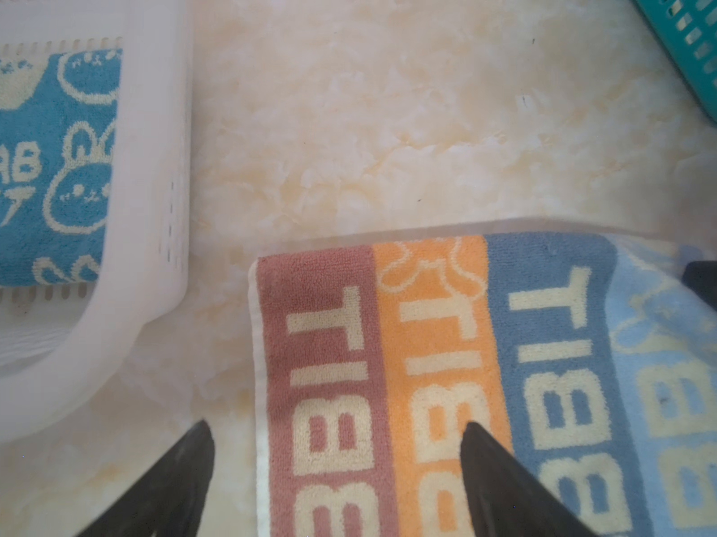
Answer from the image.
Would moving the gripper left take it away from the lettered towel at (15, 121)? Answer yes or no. No
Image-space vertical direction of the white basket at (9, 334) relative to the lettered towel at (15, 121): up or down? Down
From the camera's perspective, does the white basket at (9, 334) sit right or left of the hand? Left
